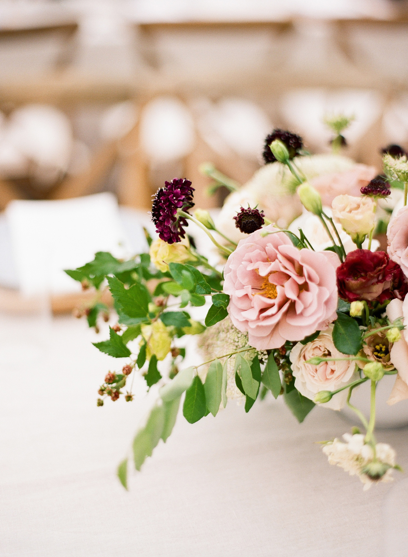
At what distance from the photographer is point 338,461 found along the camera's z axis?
0.37m

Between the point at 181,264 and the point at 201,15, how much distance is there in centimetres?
269

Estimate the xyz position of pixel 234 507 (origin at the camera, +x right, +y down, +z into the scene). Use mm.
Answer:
(34, 259, 527)

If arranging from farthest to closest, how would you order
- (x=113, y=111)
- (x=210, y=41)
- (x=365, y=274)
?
(x=113, y=111)
(x=210, y=41)
(x=365, y=274)

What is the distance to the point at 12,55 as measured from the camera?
2.73 m

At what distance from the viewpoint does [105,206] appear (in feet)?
3.89

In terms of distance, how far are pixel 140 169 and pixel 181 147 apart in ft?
4.67

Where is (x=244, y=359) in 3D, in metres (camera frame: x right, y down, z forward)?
(0.04, 0.08, 0.48)

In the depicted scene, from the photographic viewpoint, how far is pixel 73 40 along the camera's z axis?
277 centimetres

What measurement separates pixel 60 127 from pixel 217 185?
115 inches

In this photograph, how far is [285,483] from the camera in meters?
0.56

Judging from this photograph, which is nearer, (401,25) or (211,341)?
(211,341)

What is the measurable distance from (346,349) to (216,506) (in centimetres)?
24

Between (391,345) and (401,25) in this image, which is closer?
(391,345)

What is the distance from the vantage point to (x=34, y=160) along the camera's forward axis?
9.98 ft

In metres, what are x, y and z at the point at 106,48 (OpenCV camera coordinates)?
(-0.60, -1.41, 2.85)

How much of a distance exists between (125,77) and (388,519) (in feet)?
7.22

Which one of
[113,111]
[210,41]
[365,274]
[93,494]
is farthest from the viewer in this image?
[113,111]

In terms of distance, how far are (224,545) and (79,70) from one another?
276 centimetres

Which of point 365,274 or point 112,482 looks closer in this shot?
point 365,274

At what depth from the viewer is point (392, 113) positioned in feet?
6.91

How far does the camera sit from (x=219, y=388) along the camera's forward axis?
471mm

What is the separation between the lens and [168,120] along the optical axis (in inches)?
129
